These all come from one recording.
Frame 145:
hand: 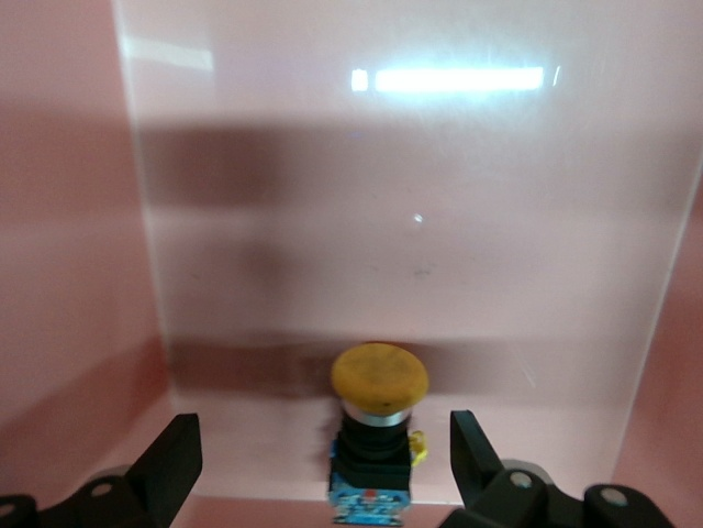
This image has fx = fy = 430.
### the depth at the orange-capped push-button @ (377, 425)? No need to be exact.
About 166 millimetres

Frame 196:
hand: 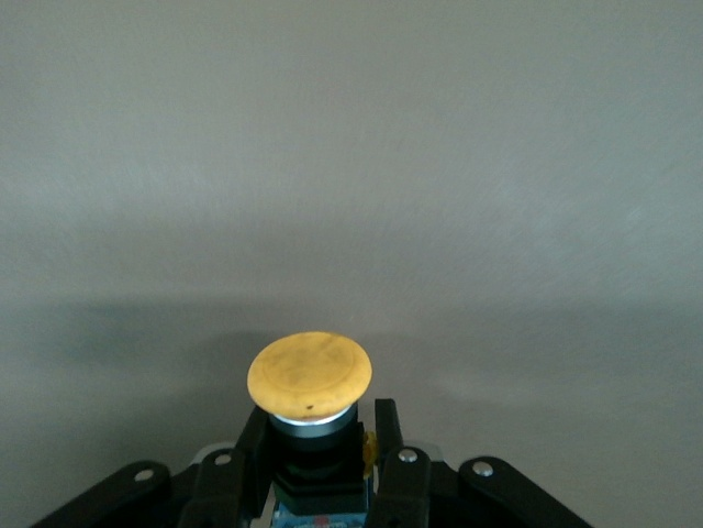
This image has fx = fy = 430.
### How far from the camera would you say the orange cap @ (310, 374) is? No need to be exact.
About 130 millimetres

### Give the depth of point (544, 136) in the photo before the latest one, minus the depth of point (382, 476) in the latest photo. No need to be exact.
49 millimetres

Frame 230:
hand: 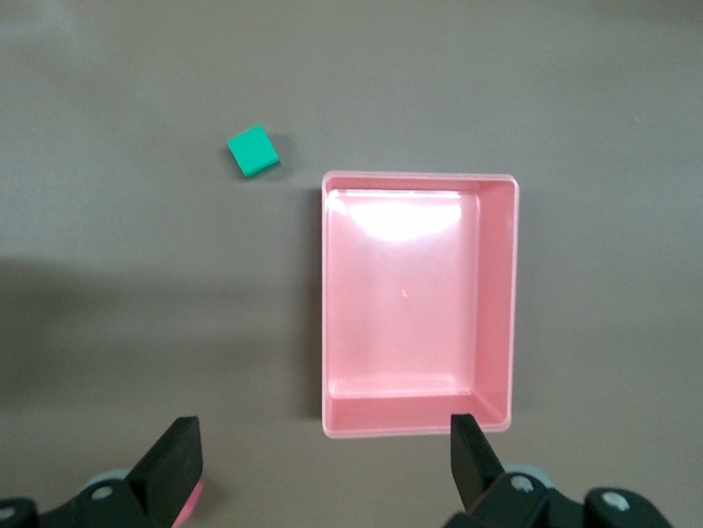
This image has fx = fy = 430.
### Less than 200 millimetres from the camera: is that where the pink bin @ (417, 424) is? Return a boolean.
False

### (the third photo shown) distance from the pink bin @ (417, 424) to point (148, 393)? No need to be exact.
About 377 millimetres

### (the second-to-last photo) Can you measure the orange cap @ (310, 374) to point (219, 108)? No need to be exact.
About 143 millimetres

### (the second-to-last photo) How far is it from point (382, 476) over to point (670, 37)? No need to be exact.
About 232 millimetres

